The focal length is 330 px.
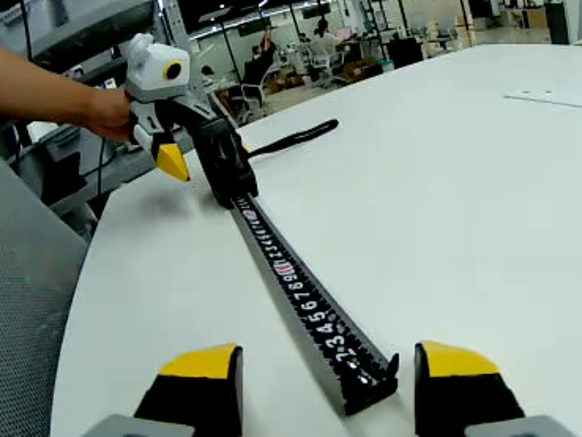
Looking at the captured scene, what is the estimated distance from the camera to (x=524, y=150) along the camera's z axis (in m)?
0.235

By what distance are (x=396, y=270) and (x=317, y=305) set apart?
0.051 m

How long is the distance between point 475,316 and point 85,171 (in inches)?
52.46

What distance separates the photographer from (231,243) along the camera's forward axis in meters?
0.271

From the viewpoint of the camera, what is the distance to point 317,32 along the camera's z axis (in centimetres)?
518.7

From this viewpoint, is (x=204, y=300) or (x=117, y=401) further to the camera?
(x=204, y=300)

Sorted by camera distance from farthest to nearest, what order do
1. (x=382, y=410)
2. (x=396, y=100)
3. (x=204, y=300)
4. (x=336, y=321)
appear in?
1. (x=396, y=100)
2. (x=204, y=300)
3. (x=336, y=321)
4. (x=382, y=410)

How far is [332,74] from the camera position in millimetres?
4902

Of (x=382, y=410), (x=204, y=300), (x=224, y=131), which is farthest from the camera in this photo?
(x=224, y=131)

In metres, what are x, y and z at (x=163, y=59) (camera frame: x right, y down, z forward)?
(-0.158, -0.185, 0.348)

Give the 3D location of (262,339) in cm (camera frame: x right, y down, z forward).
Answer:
(-1.6, 6.5, 17.1)

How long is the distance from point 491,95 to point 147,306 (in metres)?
0.483

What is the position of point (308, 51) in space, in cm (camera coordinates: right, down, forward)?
(24.4, -283.2, 518.3)

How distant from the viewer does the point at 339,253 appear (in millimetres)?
214

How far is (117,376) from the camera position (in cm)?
17.3

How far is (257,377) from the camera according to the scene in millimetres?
149

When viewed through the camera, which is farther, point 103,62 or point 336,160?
point 103,62

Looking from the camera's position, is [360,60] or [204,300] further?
[360,60]

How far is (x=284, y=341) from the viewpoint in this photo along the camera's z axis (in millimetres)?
165

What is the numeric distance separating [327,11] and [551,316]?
6369 mm

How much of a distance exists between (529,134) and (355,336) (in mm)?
269

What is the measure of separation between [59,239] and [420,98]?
55.8cm

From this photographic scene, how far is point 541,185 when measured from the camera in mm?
189
